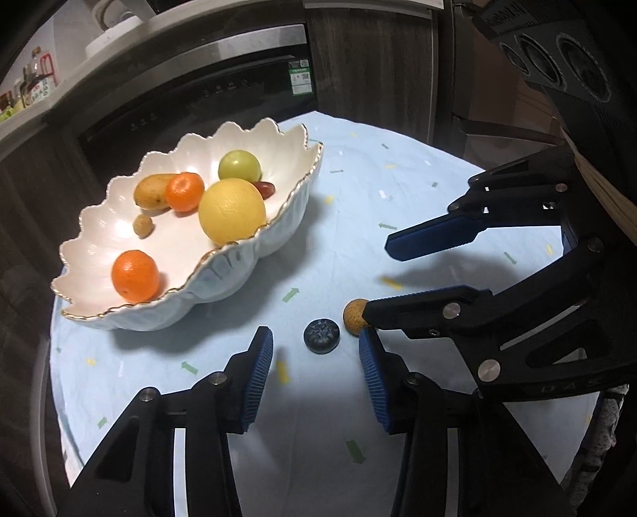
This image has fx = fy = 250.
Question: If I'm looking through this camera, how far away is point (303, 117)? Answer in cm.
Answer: 39.7 cm

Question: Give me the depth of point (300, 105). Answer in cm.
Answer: 45.2 cm

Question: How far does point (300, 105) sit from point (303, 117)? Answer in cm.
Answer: 9.6 cm

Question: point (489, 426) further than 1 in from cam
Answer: yes

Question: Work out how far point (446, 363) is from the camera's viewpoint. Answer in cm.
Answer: 12.3 cm

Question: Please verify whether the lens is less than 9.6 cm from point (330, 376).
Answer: no

